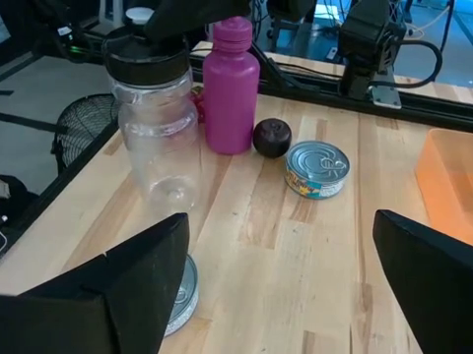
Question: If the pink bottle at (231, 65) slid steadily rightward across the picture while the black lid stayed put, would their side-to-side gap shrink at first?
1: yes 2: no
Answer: 2

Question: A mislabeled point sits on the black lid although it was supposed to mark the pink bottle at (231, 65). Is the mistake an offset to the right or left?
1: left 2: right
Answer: 1

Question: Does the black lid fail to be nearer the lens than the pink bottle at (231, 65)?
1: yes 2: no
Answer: 2

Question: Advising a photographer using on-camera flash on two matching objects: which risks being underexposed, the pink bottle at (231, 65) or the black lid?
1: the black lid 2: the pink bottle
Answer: 2

